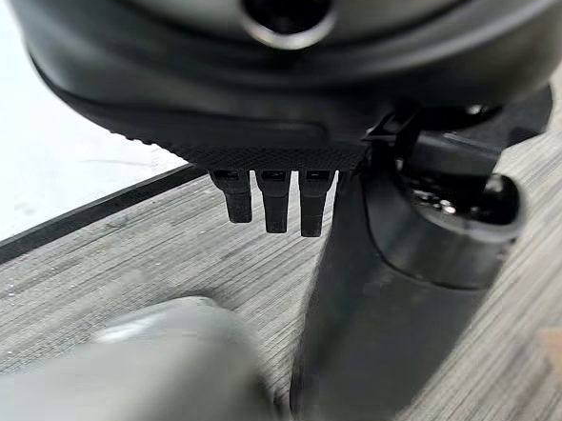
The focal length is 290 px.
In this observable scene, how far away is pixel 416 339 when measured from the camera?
0.065 meters

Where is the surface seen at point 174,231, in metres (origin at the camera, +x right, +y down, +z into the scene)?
(-0.224, 0.047, 0.632)

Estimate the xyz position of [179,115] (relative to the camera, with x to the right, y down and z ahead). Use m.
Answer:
(-0.021, -0.020, 0.063)

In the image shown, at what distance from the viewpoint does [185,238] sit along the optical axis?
0.627m

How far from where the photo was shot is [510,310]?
0.720 m

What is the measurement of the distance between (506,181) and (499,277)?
904mm

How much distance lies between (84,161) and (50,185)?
73mm

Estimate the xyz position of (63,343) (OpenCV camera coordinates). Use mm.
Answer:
(-393, 242, 547)

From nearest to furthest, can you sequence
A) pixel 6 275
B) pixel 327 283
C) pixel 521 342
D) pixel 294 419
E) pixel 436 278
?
pixel 436 278 → pixel 327 283 → pixel 294 419 → pixel 6 275 → pixel 521 342

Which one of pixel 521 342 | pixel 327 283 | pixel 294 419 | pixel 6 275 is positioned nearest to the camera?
pixel 327 283

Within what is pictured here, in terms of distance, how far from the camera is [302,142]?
2.64 inches

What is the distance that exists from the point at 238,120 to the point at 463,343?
83.3 cm

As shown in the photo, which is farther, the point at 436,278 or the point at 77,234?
the point at 77,234

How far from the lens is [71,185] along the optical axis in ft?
1.938

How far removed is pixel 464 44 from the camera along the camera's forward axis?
43 millimetres

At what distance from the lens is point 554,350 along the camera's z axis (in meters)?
0.652

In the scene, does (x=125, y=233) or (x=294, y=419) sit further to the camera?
(x=125, y=233)

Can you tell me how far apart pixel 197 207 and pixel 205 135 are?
2.005 feet

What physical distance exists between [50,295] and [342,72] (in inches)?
27.81

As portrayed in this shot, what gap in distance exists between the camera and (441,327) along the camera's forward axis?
62 mm

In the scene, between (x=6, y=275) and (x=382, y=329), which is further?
(x=6, y=275)

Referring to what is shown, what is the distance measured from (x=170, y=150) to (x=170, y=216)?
60.4 centimetres

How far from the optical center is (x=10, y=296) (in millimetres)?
559
